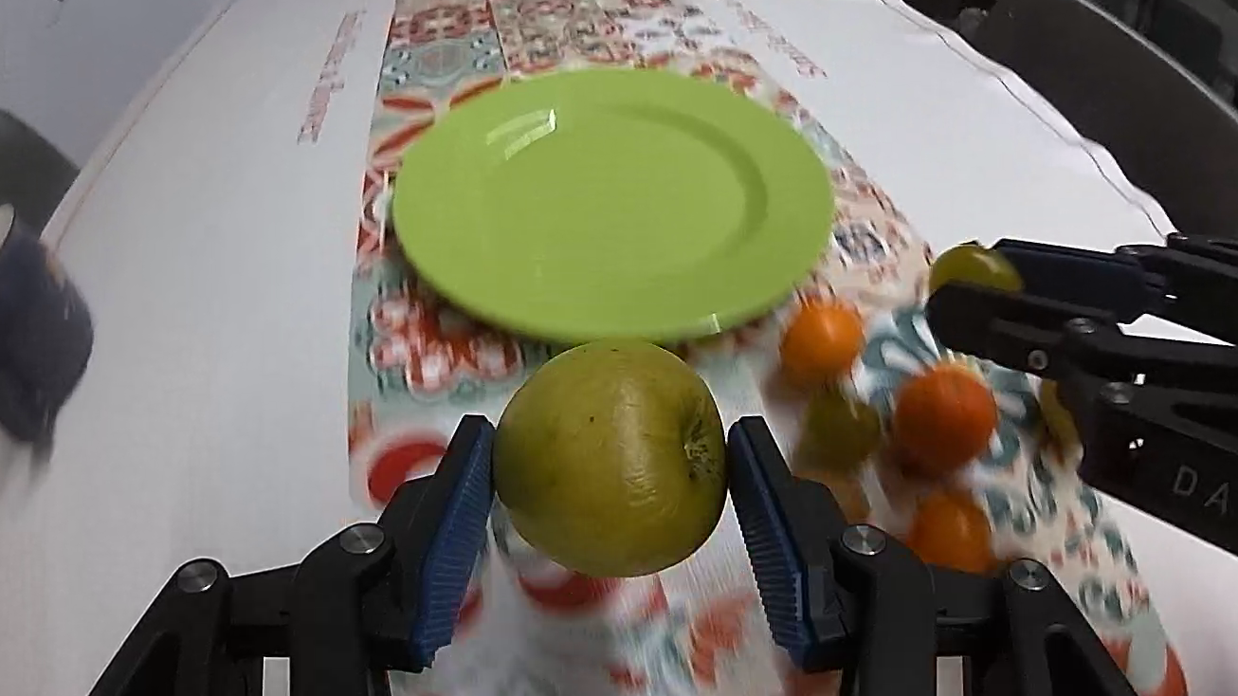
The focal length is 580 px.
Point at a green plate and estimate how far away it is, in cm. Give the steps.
Position in the image: (589, 204)
Opposite edges: (391, 207), (832, 202)
Apparent size = √((832 - 391)² + (207 - 202)²) = 441 px
Real size ≈ 21.5 cm
Depth = focal length · real size / apparent size = 580 · 21.5 / 441 = 28.3 cm
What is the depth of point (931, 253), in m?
0.279
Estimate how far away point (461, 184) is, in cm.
29.2
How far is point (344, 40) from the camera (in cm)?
47.7
